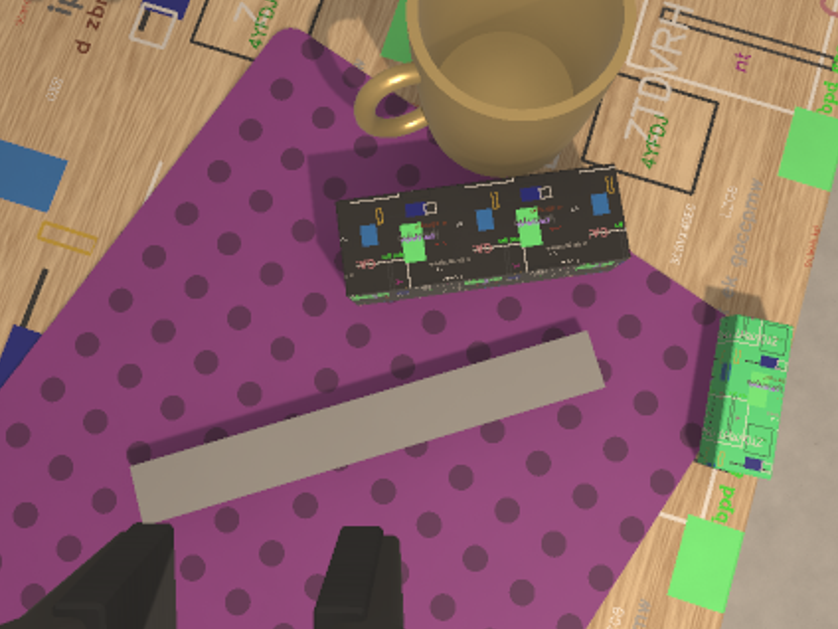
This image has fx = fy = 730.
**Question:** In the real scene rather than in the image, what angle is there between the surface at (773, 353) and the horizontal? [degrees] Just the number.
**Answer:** 0

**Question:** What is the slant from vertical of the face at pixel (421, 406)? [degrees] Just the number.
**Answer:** 90

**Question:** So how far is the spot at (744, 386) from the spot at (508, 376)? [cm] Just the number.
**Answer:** 11.6

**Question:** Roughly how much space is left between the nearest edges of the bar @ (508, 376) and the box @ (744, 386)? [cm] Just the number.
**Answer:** 5.6

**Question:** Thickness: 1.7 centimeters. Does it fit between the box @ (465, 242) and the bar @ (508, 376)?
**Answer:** Yes.

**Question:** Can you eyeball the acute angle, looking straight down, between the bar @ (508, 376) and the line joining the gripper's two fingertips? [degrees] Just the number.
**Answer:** 17

